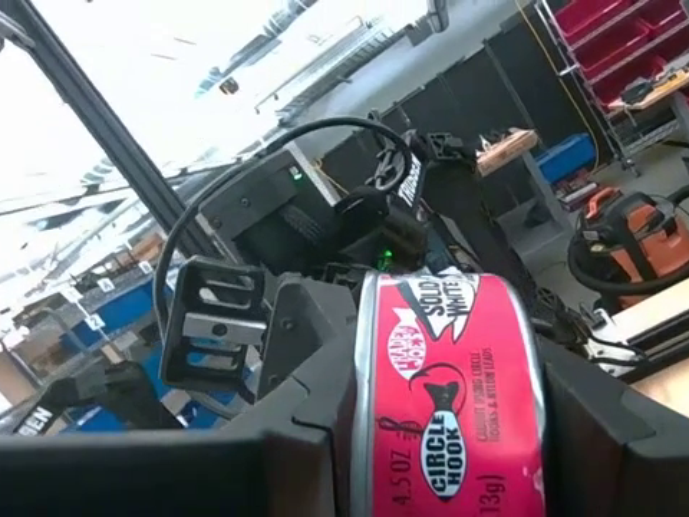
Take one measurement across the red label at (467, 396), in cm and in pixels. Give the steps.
Real size ≈ 2.7 cm
Edge pixels: (373, 396), (533, 396)
Apparent size = 533 - 373 = 160 px
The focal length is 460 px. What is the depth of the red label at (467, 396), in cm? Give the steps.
Distance from the camera = focal length · real size / apparent size = 460 · 2.7 / 160 = 7.8 cm
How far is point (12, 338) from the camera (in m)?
3.25
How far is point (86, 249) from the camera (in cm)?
369.7
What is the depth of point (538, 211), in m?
3.25
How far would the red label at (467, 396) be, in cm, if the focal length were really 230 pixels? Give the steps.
Distance from the camera = focal length · real size / apparent size = 230 · 2.7 / 160 = 3.9 cm
